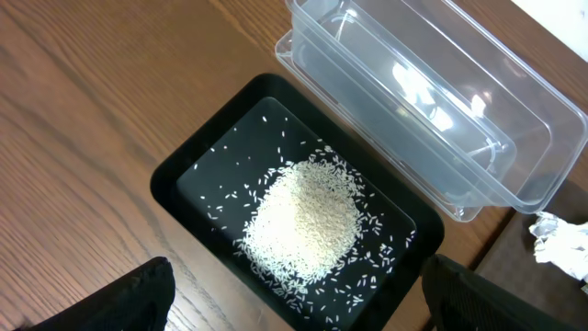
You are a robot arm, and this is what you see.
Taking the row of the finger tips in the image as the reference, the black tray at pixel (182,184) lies above it.
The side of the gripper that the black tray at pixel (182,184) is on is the left.
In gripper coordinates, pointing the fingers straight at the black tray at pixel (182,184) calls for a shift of 12.8 centimetres to the left and 9.3 centimetres down.
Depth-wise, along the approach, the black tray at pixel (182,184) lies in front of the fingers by 21.9 centimetres.
